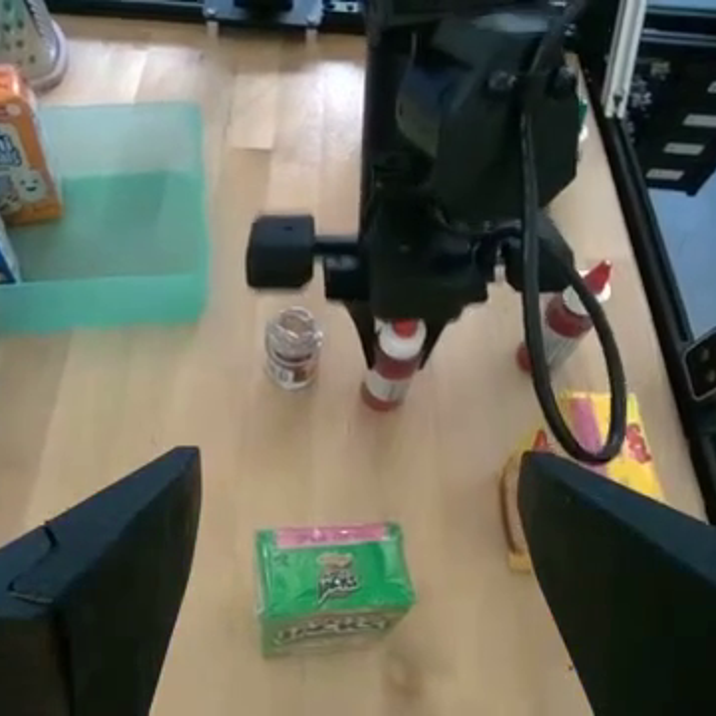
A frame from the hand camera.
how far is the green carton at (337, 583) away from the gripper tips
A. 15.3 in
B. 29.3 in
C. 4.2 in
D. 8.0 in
D
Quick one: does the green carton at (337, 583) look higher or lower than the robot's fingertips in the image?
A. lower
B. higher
A
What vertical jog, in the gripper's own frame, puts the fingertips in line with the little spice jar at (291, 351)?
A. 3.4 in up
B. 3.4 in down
B
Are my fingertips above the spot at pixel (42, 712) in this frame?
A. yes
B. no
A
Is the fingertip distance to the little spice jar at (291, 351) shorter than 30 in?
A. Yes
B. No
A
